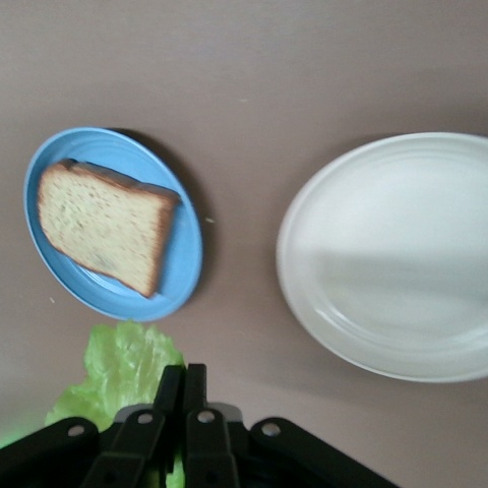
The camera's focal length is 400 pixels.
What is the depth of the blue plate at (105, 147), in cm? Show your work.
Actual size ≈ 22.1 cm
Edge pixels: (49, 138), (176, 308)
Size in pixels = sqrt((176 - 49)^2 + (308 - 138)^2) = 212 px
Depth = focal length * actual size / size in pixels = 400 * 22.1 / 212 = 41.7 cm
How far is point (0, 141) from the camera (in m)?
0.470
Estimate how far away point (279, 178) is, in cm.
33.8
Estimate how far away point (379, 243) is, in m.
0.322
